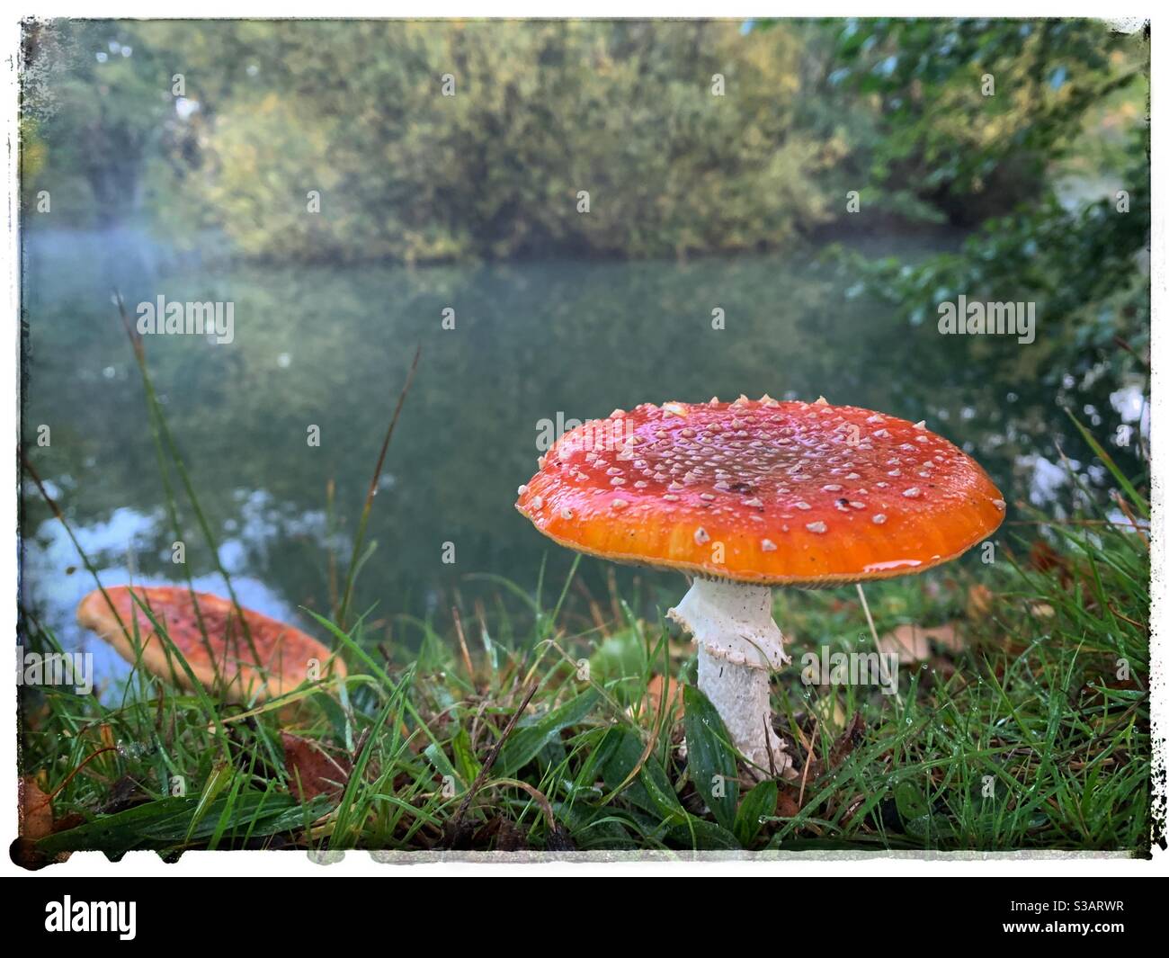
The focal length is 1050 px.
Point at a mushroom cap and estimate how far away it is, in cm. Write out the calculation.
Position in the image: (761, 491)
Endpoints: (526, 485), (1003, 502)
Span in pixels = √((1003 − 526)² + (502 − 485)²) = 477 px
Real span ≈ 14.1 cm
Distance from the camera = focal length × real span ÷ span in pixels = 1050 × 14.1 ÷ 477 = 31.0 cm
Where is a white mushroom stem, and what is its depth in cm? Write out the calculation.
Position in the image: (736, 661)
Endpoints: (716, 581), (767, 774)
Span in pixels = √((767 − 716)² + (774 − 581)²) = 200 px
Real span ≈ 6.7 cm
Distance from the camera = focal length × real span ÷ span in pixels = 1050 × 6.7 ÷ 200 = 35.2 cm
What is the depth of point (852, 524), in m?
0.296
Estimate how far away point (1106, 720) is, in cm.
35.4
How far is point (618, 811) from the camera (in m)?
0.341
